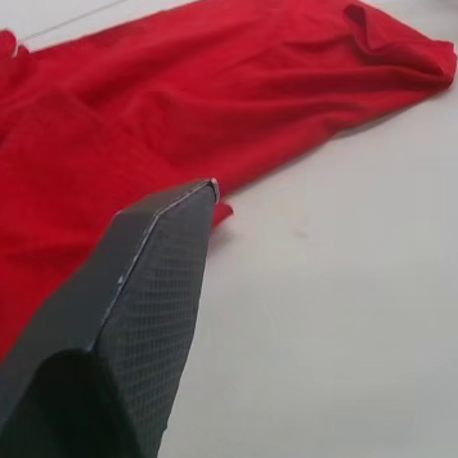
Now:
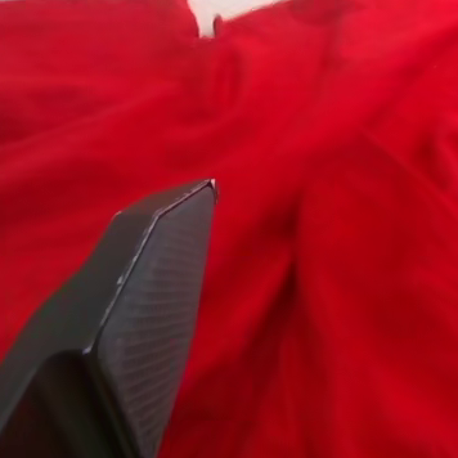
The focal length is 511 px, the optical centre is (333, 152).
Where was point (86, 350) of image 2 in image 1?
on the gripper
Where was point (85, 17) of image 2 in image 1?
out of view
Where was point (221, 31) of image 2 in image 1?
[41, 53]
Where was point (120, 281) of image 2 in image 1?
on the gripper
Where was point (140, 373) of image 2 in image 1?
on the gripper
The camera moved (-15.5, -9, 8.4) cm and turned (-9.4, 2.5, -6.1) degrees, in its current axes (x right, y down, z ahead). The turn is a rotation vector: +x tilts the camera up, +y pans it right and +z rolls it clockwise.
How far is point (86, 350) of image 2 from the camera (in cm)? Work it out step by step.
Match in image 1: it moves with the camera, so can't triangulate
Depth by eye: about 5.5 cm
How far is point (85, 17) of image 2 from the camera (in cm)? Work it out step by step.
Match in image 1: out of view, so can't triangulate
Depth by eye: about 23.8 cm
